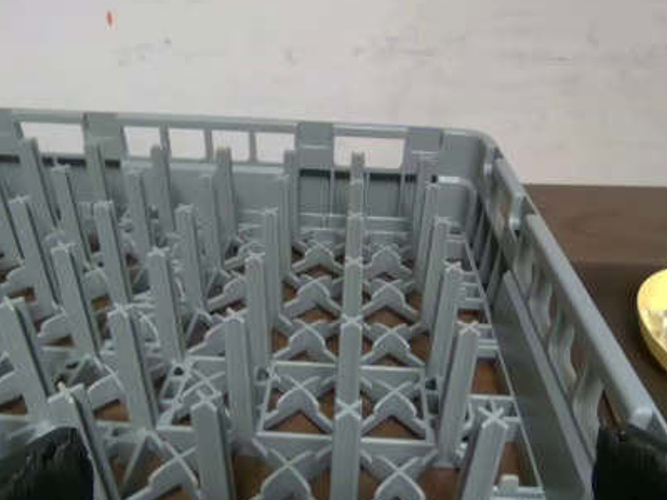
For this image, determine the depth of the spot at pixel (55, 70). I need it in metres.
0.56 metres
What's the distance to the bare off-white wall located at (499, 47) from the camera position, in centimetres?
56 centimetres
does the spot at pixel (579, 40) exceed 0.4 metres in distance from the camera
yes
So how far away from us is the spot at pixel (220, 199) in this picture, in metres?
0.46 metres
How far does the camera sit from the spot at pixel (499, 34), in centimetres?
55 centimetres
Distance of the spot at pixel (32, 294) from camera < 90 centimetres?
yes
